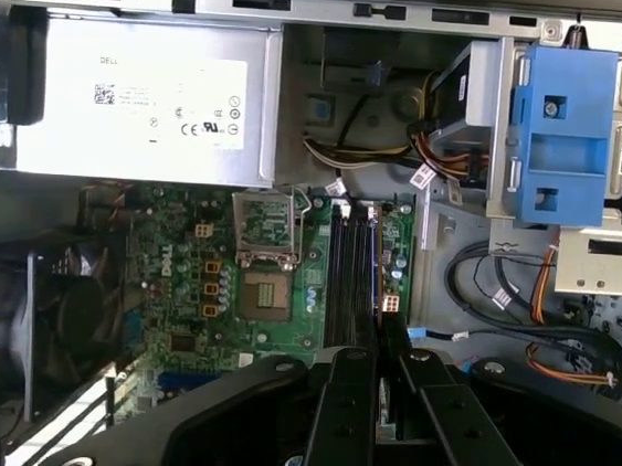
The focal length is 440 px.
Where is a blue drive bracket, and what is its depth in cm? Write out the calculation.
Location: (563, 107)
Endpoints: (552, 223), (568, 50)
Span in the image = √((568 − 552)² + (223 − 50)²) = 174 px
Real span ≈ 8.1 cm
Distance = focal length × real span / span in the image = 440 × 8.1 / 174 = 20.5 cm
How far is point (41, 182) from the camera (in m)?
0.252
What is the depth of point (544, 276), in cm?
31.3
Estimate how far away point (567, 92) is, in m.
0.201
